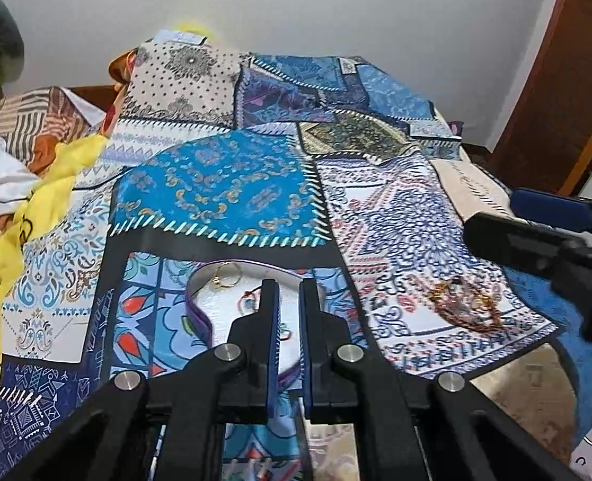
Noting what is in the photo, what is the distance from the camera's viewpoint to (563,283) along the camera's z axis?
86mm

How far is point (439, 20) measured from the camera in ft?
4.417

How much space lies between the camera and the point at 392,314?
0.232 m

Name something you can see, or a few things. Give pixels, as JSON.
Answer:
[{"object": "gold ring", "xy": [229, 277]}]

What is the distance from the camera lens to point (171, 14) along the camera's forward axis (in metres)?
1.098

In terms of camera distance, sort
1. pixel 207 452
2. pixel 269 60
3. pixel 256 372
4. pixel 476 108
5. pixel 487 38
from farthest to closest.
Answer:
pixel 476 108 → pixel 487 38 → pixel 269 60 → pixel 256 372 → pixel 207 452

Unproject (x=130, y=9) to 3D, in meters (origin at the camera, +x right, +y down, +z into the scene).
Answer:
(-0.731, -0.990, 1.022)

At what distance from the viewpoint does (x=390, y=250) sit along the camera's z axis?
28.4cm

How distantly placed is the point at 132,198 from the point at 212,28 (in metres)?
1.307

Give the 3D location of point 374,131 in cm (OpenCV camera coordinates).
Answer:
(15.0, -20.3, 57.7)

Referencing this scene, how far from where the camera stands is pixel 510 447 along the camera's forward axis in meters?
0.047

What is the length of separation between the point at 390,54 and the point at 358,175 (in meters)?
1.457

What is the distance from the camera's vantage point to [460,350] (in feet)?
0.675

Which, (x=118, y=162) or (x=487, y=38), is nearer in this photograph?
(x=118, y=162)

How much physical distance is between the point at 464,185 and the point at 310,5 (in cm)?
126.4

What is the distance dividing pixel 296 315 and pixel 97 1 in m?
1.552

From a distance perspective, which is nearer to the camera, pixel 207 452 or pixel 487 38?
pixel 207 452

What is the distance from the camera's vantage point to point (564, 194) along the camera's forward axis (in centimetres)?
101.7
